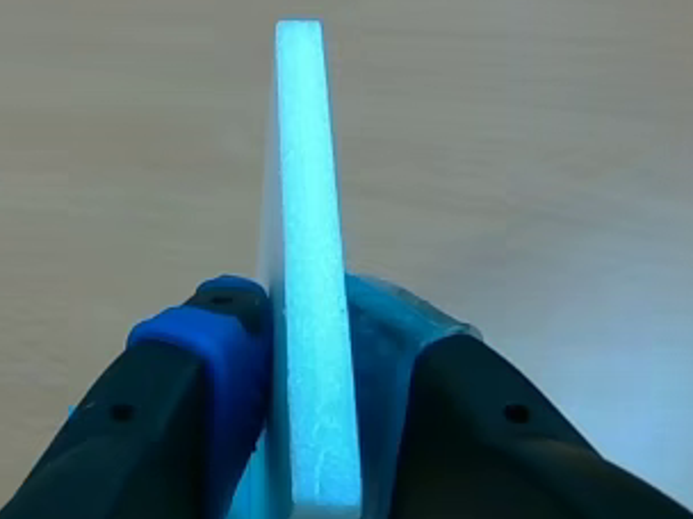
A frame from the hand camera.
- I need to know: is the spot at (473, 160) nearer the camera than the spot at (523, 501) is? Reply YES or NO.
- NO
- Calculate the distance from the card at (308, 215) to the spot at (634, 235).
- About 6.4 inches, straight-line.
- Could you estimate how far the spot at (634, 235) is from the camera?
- Estimated at 9.5 inches.
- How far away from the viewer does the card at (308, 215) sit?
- 3.8 inches or so.
